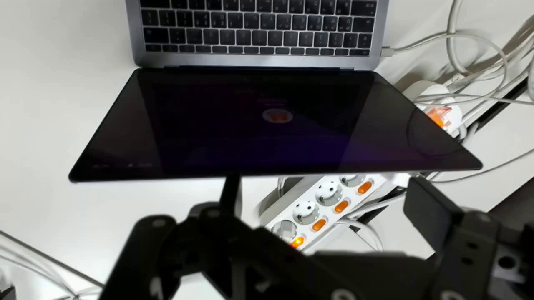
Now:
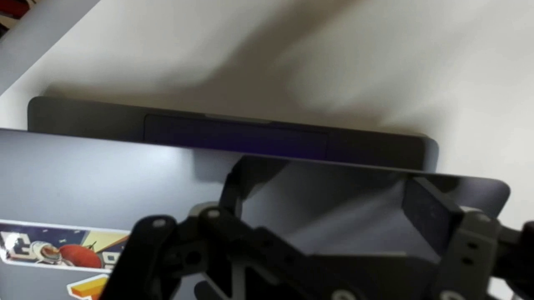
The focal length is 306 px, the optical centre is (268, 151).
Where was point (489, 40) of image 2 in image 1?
out of view
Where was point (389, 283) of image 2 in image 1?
on the gripper
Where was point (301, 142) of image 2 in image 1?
out of view
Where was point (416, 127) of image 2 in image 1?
out of view
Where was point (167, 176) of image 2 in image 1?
out of view
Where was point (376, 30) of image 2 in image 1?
out of view
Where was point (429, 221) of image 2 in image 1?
on the gripper
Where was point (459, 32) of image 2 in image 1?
out of view
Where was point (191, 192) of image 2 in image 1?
out of view
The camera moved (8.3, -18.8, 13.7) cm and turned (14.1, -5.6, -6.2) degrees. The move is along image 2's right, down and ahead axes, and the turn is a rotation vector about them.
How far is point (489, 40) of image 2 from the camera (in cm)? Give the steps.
In image 1: out of view, so can't triangulate
Depth by eye: about 22.3 cm
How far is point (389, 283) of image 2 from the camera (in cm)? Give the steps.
In image 1: it moves with the camera, so can't triangulate
Depth by eye: about 8.4 cm
